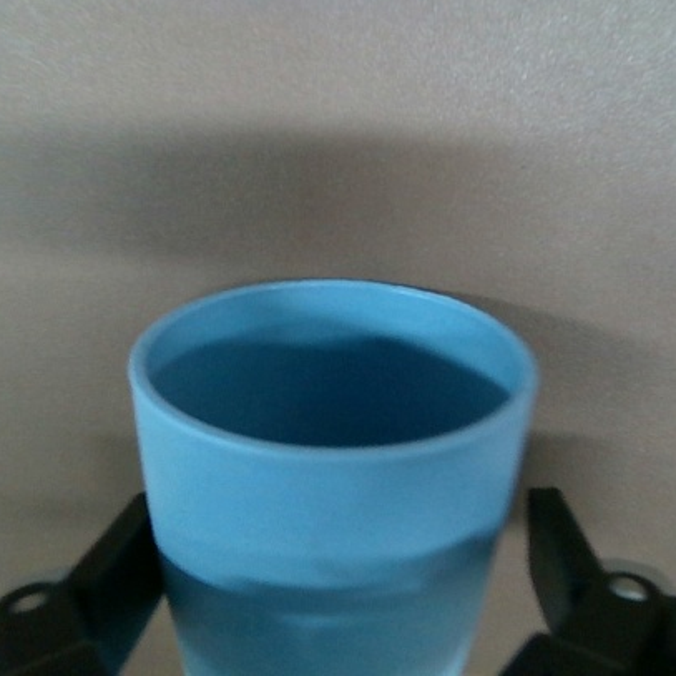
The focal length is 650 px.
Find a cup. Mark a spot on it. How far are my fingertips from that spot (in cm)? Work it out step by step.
Where the fingertips would meet: at (352, 514), depth ≈ 16.4 cm
Cup: at (333, 426), depth ≈ 17.1 cm
Forward = object depth − fingertip depth = 17.1 − 16.4 = 0.7 cm
Right of the fingertips ≈ -0.6 cm
Down from the fingertips ≈ -2.1 cm
Distance = √(forward² + right² + down²) = √(0.7² + (-0.6)² + (-2.1)²) = 2.3 cm
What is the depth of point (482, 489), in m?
0.121
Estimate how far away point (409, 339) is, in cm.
16.1
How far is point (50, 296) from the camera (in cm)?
16.7
